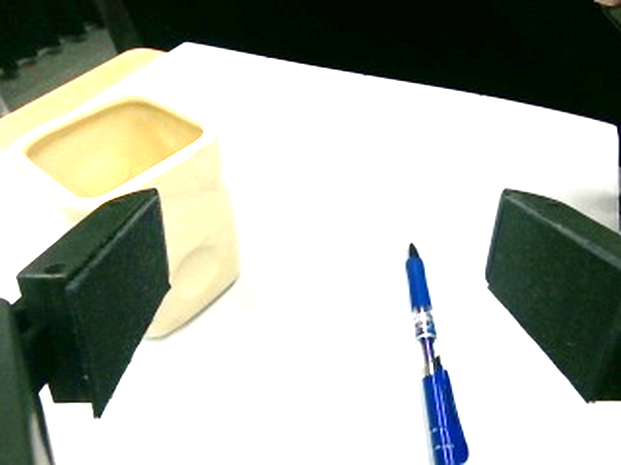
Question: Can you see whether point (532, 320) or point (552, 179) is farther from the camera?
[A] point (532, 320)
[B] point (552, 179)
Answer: B

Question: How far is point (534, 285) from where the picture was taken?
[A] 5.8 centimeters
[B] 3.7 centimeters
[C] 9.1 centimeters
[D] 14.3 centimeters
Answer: C

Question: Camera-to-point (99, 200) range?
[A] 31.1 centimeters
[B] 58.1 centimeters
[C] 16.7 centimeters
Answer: C

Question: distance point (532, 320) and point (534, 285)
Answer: 0.8 centimeters

